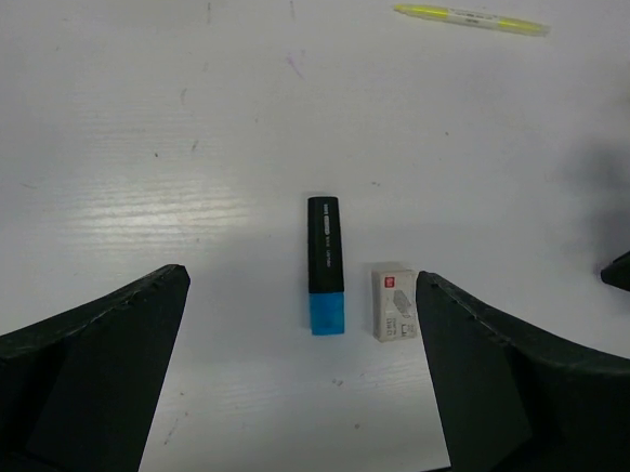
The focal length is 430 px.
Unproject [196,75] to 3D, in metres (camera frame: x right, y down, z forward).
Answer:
(-0.089, -0.120, 0.315)

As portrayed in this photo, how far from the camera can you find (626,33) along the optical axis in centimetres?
39.4

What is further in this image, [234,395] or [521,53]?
[521,53]

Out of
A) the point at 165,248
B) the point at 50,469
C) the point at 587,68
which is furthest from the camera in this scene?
the point at 587,68

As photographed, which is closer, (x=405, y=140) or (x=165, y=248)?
(x=165, y=248)

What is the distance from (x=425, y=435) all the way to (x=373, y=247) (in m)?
0.163

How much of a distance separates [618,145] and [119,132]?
1.424ft

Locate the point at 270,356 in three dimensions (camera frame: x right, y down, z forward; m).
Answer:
(-0.034, 0.092, 0.326)

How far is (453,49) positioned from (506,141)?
91 millimetres

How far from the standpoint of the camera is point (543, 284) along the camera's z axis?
37.5 cm

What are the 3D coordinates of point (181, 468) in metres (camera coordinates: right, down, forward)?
(-0.099, 0.171, 0.313)

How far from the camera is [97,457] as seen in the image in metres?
0.093

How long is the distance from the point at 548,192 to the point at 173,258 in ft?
1.061

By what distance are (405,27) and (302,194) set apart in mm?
165

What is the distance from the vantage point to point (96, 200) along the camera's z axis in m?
0.301

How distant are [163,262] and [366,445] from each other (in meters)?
0.215

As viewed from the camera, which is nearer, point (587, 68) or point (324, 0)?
point (324, 0)

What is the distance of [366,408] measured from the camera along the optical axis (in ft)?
1.122

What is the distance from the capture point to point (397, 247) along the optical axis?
347mm

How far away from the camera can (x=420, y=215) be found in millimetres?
351

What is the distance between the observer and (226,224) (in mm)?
320

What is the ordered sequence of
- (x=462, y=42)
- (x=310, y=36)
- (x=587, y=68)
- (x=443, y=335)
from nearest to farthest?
(x=443, y=335) → (x=310, y=36) → (x=462, y=42) → (x=587, y=68)

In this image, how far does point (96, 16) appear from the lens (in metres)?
0.301
